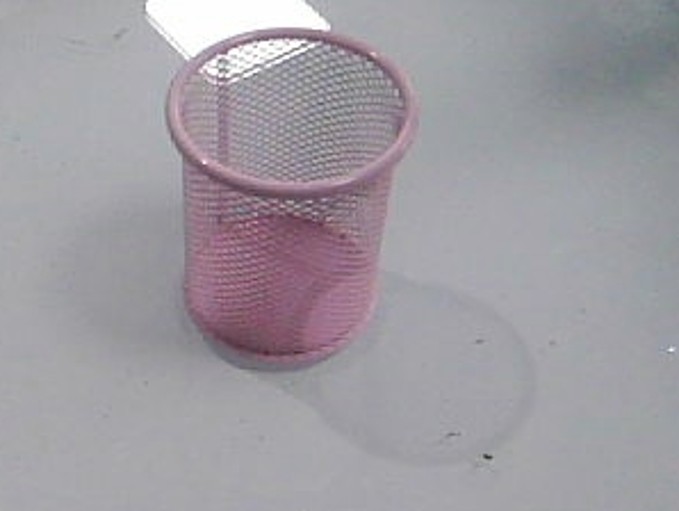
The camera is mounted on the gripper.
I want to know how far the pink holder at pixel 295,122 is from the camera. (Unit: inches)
17.6 inches
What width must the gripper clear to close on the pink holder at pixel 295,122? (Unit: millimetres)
73 millimetres
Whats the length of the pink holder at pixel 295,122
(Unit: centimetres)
12.7 centimetres
